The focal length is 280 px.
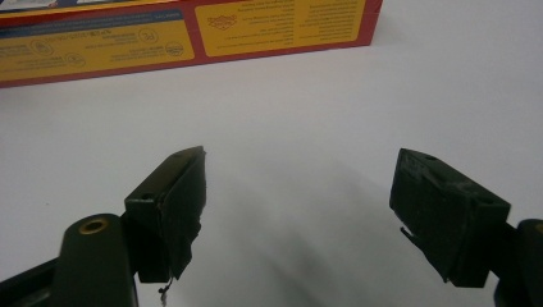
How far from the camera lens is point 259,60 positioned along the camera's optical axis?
9.21 inches

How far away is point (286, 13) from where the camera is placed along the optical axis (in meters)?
0.21

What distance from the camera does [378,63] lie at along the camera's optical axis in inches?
8.92

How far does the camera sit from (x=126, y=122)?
199 millimetres

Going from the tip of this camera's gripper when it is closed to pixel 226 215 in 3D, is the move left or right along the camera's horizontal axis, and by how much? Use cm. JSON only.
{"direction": "left", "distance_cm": 3.4}

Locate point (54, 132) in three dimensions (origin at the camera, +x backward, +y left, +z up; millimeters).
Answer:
(-196, 153, 15)

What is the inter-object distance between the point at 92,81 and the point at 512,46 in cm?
35.1

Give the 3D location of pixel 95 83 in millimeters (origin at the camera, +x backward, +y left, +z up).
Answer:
(-224, 142, 56)

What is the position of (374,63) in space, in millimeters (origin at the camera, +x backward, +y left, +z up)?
(-227, -85, 74)

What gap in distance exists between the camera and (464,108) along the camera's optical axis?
0.20m

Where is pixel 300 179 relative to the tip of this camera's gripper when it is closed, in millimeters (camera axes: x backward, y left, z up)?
(-55, -9, -9)

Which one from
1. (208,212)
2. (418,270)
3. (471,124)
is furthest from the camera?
(471,124)

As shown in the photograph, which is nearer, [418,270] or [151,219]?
[151,219]

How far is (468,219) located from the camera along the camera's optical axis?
0.07 m

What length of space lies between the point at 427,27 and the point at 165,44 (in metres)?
0.23

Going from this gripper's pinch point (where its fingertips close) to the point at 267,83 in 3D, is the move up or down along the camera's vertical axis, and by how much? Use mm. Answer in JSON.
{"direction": "up", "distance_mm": 61}

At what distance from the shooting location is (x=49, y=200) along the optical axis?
0.541ft

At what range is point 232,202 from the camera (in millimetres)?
160

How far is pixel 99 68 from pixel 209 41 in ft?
0.30

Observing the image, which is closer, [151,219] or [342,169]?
[151,219]

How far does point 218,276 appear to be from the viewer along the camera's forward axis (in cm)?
13.7

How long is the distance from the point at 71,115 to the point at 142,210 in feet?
0.62

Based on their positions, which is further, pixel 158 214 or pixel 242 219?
pixel 242 219

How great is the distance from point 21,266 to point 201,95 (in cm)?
14.6

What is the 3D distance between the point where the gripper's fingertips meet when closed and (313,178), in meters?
0.06

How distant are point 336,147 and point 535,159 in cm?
12.1

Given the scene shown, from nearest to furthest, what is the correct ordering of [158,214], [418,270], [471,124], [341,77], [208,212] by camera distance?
[158,214], [418,270], [208,212], [471,124], [341,77]
